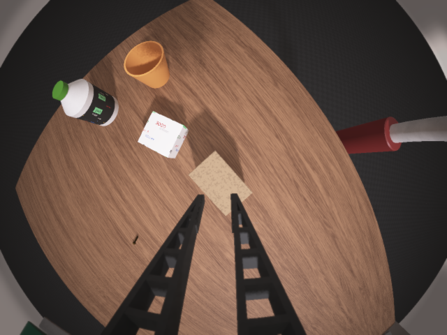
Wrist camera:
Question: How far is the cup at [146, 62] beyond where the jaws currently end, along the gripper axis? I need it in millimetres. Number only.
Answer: 215

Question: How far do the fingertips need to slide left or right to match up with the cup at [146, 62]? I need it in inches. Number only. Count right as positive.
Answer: -6.0

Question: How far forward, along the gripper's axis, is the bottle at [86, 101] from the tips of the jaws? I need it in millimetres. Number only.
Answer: 117

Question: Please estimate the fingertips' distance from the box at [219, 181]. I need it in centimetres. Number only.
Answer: 10.5

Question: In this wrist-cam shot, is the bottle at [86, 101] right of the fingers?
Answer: nope

